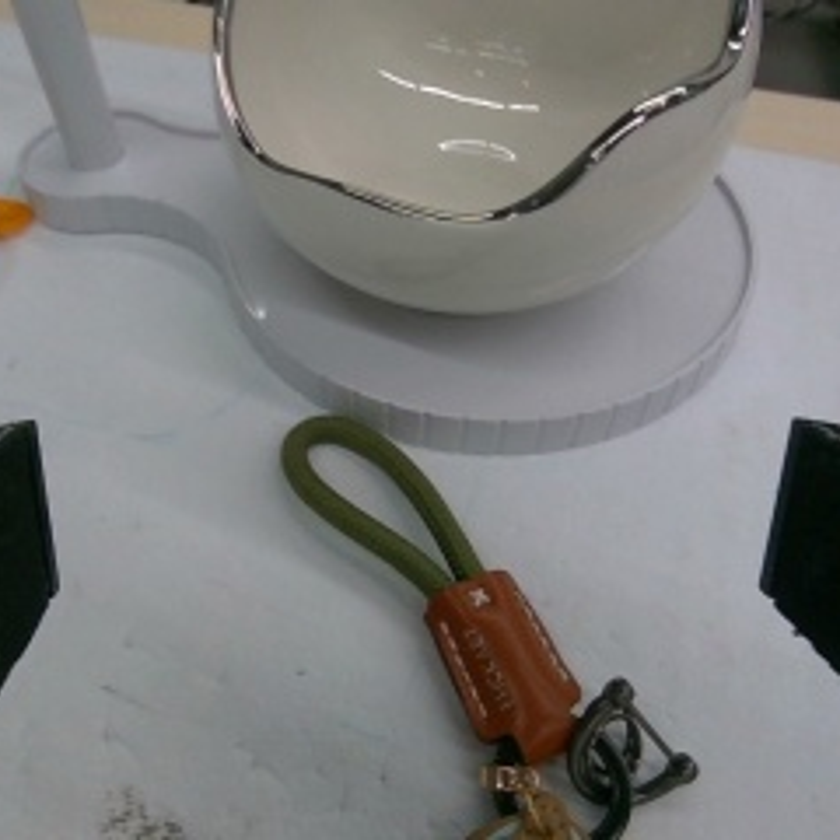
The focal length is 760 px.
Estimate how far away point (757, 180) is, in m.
0.278
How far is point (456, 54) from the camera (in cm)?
23.8
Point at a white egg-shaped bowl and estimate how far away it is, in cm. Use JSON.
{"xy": [477, 141], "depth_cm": 24.6}
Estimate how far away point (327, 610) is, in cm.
18.6
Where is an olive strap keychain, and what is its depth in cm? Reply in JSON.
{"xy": [512, 680], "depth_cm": 16.0}
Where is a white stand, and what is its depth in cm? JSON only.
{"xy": [540, 379], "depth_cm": 21.0}
